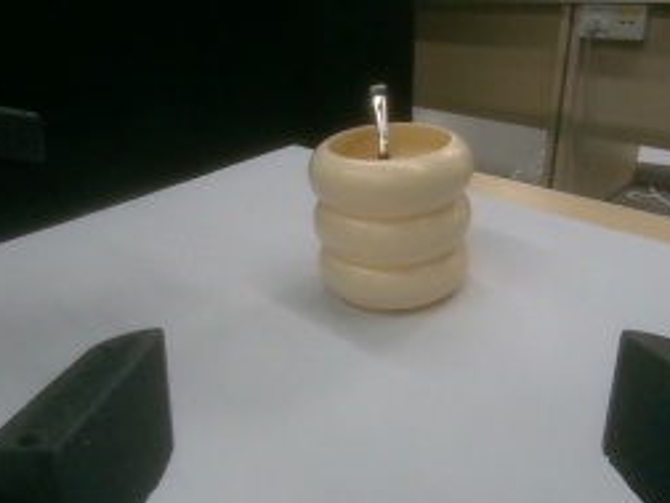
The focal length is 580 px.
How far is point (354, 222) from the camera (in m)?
0.350
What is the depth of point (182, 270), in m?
0.455
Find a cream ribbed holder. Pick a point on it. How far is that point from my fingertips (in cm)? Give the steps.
Where the fingertips would meet: at (379, 353), depth ~ 11.2 cm
Cream ribbed holder: at (392, 206), depth ~ 33.4 cm
Ahead = object depth - fingertip depth = 33.4 - 11.2 = 22.2 cm
Right of the fingertips ~ 2.5 cm
Down from the fingertips ~ -7.2 cm
Total distance = sqrt(ahead**2 + right**2 + down**2) = sqrt(22.2**2 + 2.5**2 + (-7.2)**2) = 23.5 cm
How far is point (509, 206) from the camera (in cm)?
50.8
